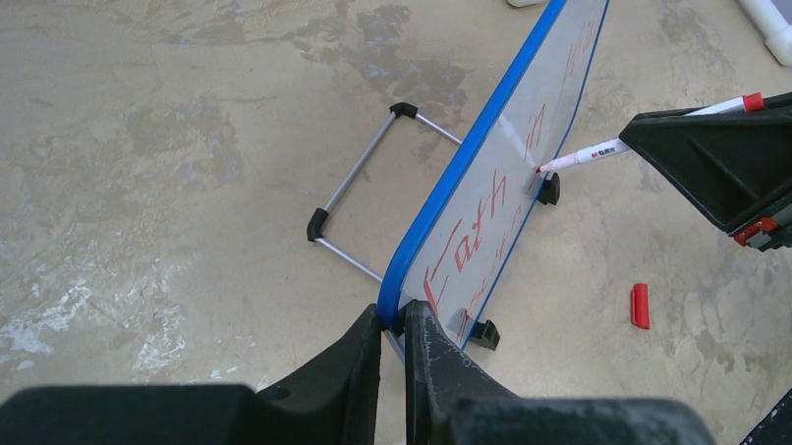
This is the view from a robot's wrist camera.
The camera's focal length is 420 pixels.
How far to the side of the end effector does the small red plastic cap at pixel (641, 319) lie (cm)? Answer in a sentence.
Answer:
The side offset from the fingertips to the small red plastic cap at pixel (641, 319) works out to 20.7 centimeters to the right.
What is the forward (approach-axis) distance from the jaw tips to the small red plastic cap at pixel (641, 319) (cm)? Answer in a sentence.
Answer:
The forward distance from the fingertips along the tool axis to the small red plastic cap at pixel (641, 319) is 11.9 centimeters.
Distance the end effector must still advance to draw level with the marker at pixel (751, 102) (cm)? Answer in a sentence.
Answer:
Looking down the gripper's axis, the fingertips are behind the marker at pixel (751, 102) by 11.6 centimeters.
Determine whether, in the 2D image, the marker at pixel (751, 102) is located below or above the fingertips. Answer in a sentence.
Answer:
The marker at pixel (751, 102) appears above the fingertips in the 2D image.
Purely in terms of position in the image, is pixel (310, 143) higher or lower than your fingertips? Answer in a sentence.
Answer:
In the image, pixel (310, 143) appears higher than the fingertips.
